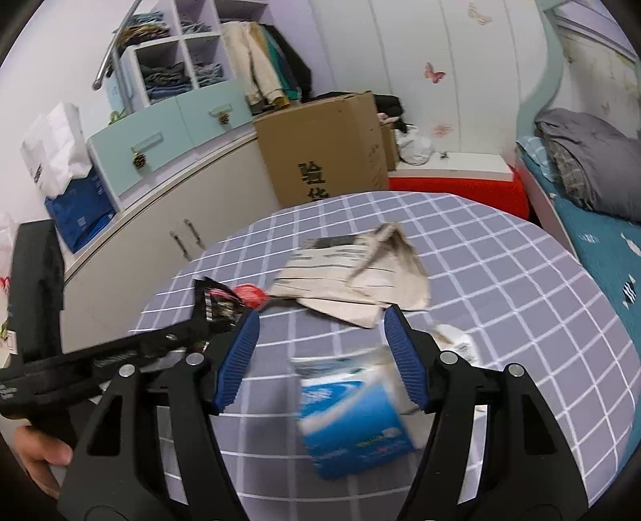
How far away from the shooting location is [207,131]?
87.6 centimetres

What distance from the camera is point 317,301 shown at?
0.206 metres

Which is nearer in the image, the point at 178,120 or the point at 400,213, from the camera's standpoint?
the point at 400,213

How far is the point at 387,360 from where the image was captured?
0.138m

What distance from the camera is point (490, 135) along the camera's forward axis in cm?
110.9

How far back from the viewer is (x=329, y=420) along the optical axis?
117mm

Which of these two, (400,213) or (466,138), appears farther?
(466,138)

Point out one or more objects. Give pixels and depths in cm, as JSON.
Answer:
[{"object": "cardboard box", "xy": [324, 148], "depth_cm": 89.9}]

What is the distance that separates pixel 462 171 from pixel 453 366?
4.190ft

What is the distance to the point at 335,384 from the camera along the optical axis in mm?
147

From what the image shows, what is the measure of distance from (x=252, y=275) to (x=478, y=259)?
0.256 m

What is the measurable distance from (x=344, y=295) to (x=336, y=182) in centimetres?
82.9

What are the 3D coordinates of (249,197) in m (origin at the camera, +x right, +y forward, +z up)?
(-0.312, 1.023, 0.213)

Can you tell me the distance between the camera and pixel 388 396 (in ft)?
0.382

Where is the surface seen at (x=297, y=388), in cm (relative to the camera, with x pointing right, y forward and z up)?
(-1.8, 16.5, -10.7)

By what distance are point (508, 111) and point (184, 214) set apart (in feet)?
5.592

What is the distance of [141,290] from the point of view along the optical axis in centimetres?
62.6
